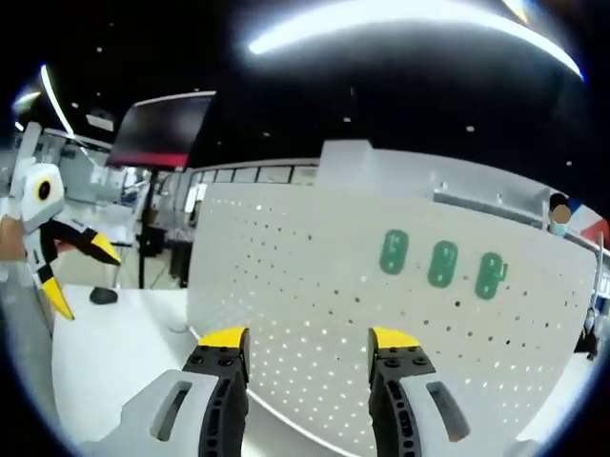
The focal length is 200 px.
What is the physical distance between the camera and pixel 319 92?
202.6 cm

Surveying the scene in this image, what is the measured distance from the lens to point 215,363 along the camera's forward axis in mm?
67

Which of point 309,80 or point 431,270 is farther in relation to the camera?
point 309,80

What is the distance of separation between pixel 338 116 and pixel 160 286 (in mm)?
3240

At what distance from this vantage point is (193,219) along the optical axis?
2.853 meters

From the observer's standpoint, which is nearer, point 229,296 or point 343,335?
point 343,335

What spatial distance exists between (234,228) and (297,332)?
20.1cm

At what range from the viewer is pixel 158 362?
25.1cm

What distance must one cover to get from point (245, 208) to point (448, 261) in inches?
11.69

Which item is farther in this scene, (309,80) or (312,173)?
(312,173)

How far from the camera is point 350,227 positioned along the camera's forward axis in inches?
8.57

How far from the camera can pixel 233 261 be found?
32.5 centimetres

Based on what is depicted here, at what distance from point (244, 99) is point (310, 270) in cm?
321.2

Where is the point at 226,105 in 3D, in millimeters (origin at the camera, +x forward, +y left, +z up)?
(2621, 1363, 2155)

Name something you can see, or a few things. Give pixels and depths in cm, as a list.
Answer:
- pegboard (400,324): 17.3 cm

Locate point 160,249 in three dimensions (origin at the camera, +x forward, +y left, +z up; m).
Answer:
(3.130, 2.866, -0.281)

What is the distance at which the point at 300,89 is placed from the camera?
2.041 meters

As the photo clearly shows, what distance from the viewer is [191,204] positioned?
4789 millimetres
